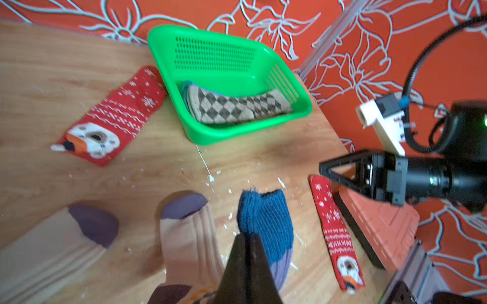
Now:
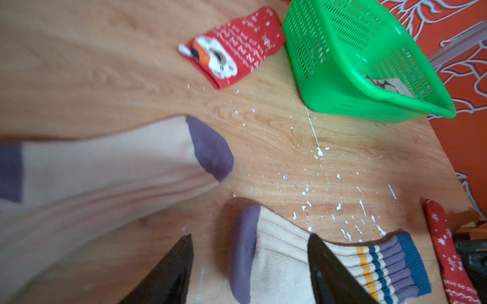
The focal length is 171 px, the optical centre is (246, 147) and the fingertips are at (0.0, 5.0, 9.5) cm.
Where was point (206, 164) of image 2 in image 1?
[94, 238]
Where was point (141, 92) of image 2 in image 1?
[20, 201]
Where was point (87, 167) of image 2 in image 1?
out of view
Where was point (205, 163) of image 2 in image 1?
[94, 237]
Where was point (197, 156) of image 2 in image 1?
[86, 234]
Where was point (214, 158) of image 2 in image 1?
[100, 231]
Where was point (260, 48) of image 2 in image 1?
[139, 112]
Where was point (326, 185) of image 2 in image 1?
[217, 203]
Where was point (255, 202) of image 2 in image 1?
[150, 246]
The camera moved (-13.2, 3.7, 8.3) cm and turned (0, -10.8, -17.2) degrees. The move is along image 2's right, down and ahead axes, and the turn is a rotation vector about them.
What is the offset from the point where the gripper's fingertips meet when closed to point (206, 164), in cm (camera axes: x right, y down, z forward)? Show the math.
Same point in image 1: (94, 238)
Lens distortion: small
Without the rotation = (94, 238) rotated by (0, 10.8, 17.2) degrees = (127, 188)
Parallax in x = 127 − 206 = -79 px
Pixels from centre = 127 − 246 = -119 px
Depth = (focal length × move right − pixels from centre × move ahead) / parallax = (171 × (-13.2) − (-119) × 8.3) / (-79) = (-2257.2 − (-987.7)) / (-79) = -1269.5 / (-79) = 16.1 cm
Right of the camera = (x − centre x) × depth / focal length = (206 − 246) × 16.1 / 171 = -3.8 cm
Down from the camera = (y − centre y) × depth / focal length = (164 − 147) × 16.1 / 171 = 1.6 cm
From the fingertips = (right, down, depth) − fingertips = (-3.8, 1.6, 16.1) − (0.0, 5.0, 9.5) = (-3.8, -3.4, 6.6) cm
Between the fingers? no
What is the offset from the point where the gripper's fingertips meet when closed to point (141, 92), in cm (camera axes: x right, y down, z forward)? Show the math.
Same point in image 1: (20, 201)
Lens distortion: small
Without the rotation = (20, 201) rotated by (0, 10.8, 17.2) degrees = (87, 139)
Parallax in x = 87 − 141 = -54 px
Pixels from centre = 87 − 246 = -159 px
Depth = (focal length × move right − pixels from centre × move ahead) / parallax = (171 × (-13.2) − (-159) × 8.3) / (-54) = (-2257.2 − (-1319.7)) / (-54) = -937.5 / (-54) = 17.4 cm
Right of the camera ≈ -10.7 cm
Down from the camera ≈ -5.3 cm
From the fingertips = (right, down, depth) − fingertips = (-10.7, -5.3, 17.4) − (0.0, 5.0, 9.5) = (-10.7, -10.3, 7.9) cm
Between the fingers? no
